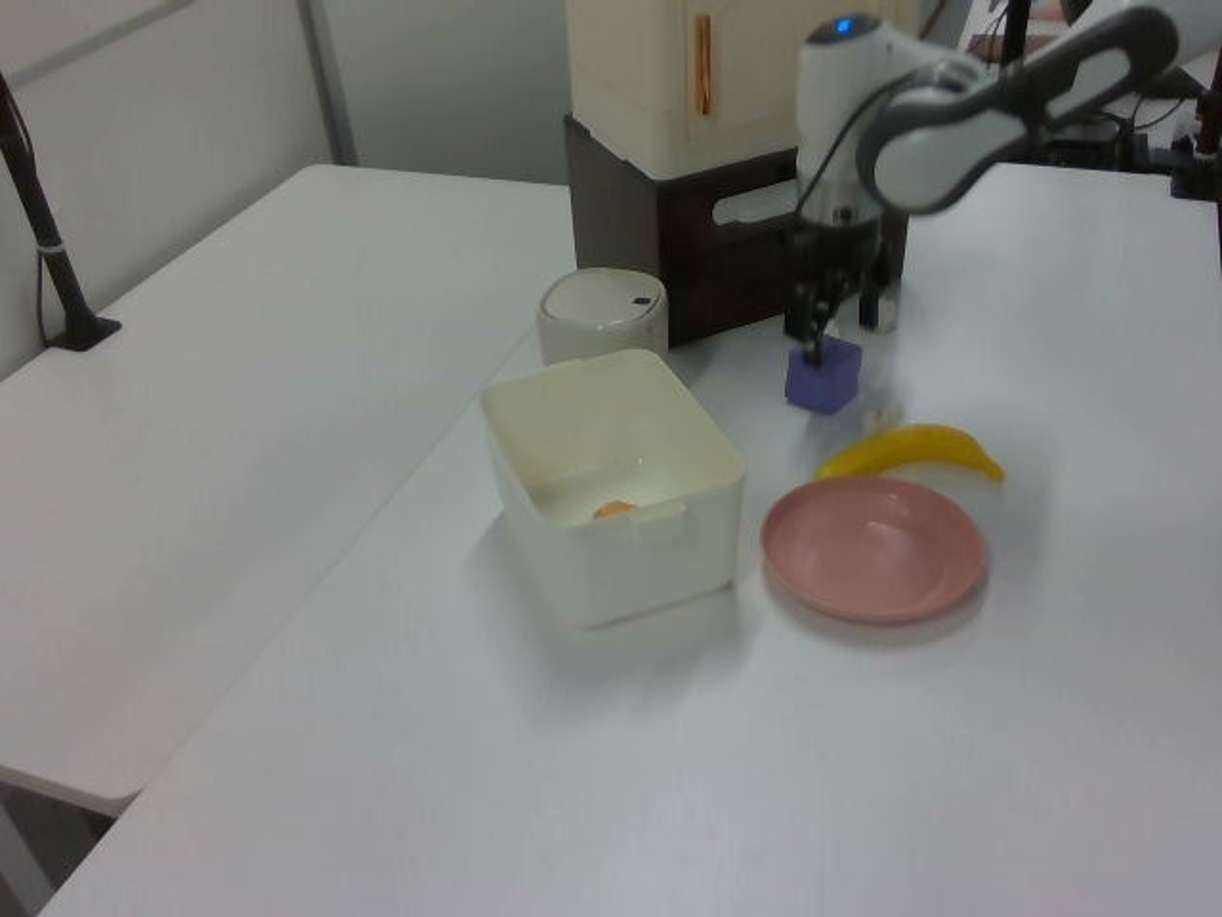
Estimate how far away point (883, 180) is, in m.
0.982
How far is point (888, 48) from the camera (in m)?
1.022
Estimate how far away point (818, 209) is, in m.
1.121
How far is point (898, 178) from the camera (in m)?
0.973
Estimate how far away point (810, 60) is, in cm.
103.9
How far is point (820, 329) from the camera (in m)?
1.200
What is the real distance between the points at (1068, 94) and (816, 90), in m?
0.228
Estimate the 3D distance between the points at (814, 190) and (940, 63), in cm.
15.9
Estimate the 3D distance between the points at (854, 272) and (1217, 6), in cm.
41.4
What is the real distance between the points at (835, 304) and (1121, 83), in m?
0.363
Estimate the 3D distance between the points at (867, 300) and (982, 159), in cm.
31.8
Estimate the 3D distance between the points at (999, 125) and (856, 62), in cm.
15.4
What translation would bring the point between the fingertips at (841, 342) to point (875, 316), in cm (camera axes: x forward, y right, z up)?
0.3, 3.8, 2.9
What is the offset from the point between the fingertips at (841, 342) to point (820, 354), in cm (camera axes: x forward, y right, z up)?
-3.9, -3.0, -1.6
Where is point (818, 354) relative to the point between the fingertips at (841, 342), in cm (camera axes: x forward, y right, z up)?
-3.9, -3.2, -1.6
